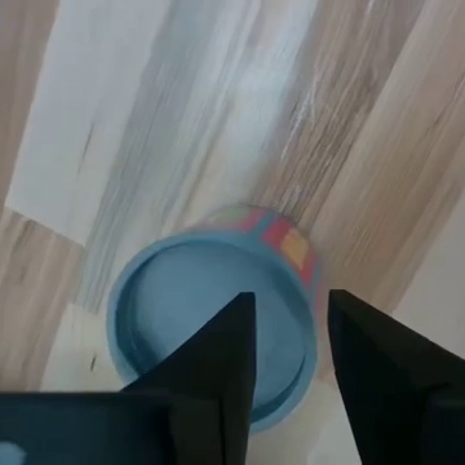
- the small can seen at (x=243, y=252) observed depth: 11.5 cm
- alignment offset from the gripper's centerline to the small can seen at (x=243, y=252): left by 1.3 cm, up by 1.2 cm
